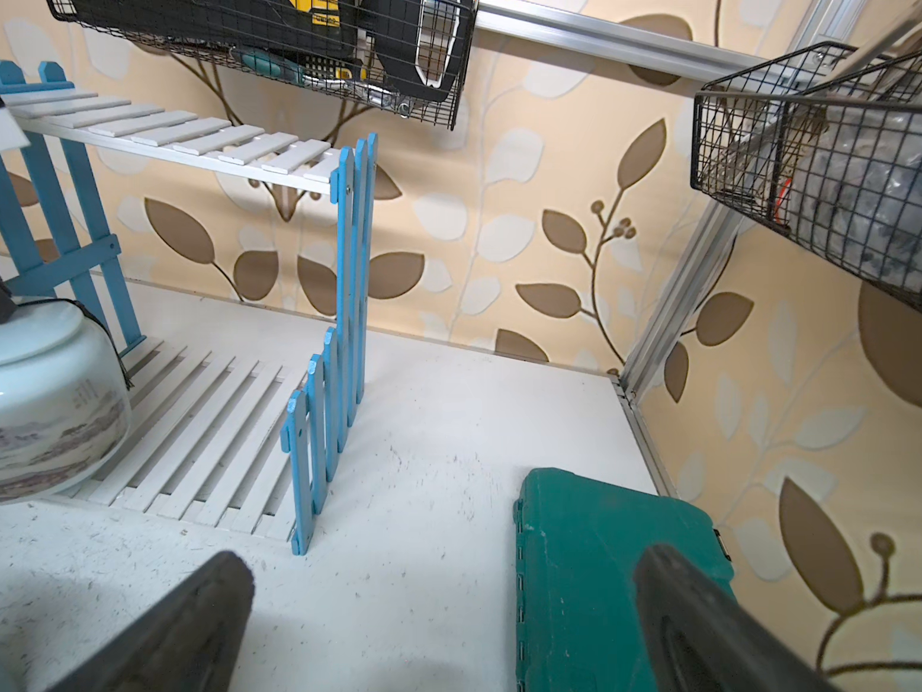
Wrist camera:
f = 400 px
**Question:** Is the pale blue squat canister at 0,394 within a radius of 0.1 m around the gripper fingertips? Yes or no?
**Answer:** no

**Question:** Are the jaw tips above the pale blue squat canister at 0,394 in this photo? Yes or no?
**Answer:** no

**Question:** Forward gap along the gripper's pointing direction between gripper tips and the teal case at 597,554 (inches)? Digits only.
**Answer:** 6.8

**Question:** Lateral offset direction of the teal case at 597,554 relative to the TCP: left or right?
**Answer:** right

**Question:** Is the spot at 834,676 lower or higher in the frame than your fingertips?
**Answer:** lower

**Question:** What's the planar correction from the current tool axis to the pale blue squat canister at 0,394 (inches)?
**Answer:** left by 11.1; down by 2.0

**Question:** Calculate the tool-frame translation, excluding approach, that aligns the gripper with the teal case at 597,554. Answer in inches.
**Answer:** right by 5.4; down by 8.5

